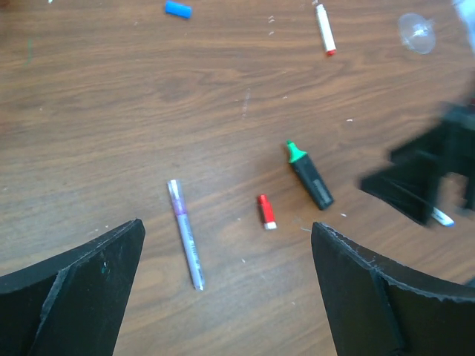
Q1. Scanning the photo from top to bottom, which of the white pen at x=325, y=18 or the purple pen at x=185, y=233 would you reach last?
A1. the purple pen

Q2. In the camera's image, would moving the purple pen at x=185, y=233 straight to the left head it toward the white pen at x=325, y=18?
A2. no

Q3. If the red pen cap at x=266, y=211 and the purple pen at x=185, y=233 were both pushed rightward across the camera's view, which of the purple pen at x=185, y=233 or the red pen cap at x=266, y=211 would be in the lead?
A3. the red pen cap

